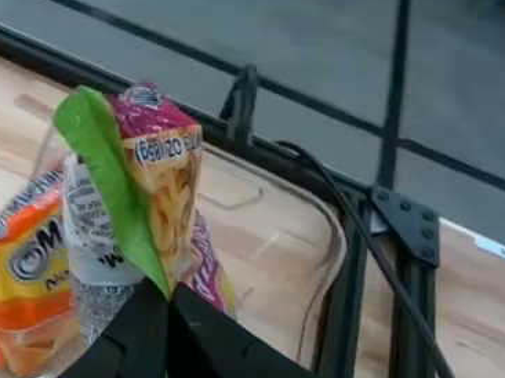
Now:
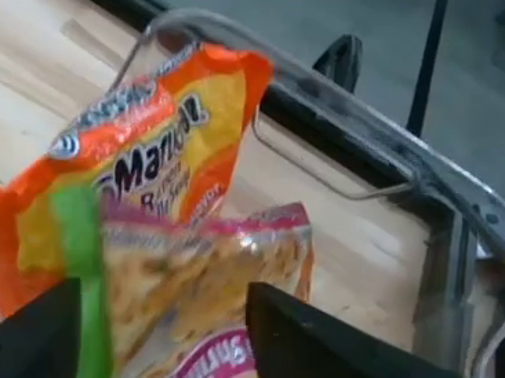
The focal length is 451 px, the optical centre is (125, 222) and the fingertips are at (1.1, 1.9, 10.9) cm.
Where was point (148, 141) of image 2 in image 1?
[57, 213]
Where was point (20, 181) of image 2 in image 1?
out of view
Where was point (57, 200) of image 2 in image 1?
out of view
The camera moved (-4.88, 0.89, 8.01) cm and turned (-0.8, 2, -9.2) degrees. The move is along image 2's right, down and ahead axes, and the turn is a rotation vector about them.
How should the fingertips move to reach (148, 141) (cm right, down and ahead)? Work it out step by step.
In image 1: (57, 213)
Lens distortion: small
Without the rotation = (57, 213) rotated by (0.8, -2, 9.2) degrees = (44, 195)
Shift in x = 44 - 148 = -104 px
Pixels from centre = 44 - 125 = -81 px
Depth = (focal length · move right - pixels from centre · move ahead) / shift = (451 · (-4.88) - (-81) · 8.01) / (-104) = (-2200.88 - (-648.81)) / (-104) = -1552.07 / (-104) = 14.9 cm
Right of the camera = (x - centre x) · depth / focal length = (148 - 125) · 14.9 / 451 = 0.8 cm
Down from the camera = (y - centre y) · depth / focal length = (141 - 222) · 14.9 / 451 = -2.7 cm
Offset = (right, down, depth) - fingertips = (0.8, -2.7, 14.9) - (1.1, 1.9, 10.9) = (-0.3, -4.6, 4.0) cm
If I closed now, would that point be between the fingertips? no
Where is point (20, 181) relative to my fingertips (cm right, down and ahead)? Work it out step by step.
In image 1: out of view, so can't triangulate
Depth ≈ 11.3 cm
Right of the camera = (x - centre x) · depth / focal length = (20 - 125) · 11.3 / 451 = -2.6 cm
Down from the camera = (y - centre y) · depth / focal length = (181 - 222) · 11.3 / 451 = -1.0 cm
Offset = (right, down, depth) - fingertips = (-2.6, -1.0, 11.3) - (1.1, 1.9, 10.9) = (-3.7, -2.9, 0.4) cm
If I closed now, would that point be between the fingertips? no
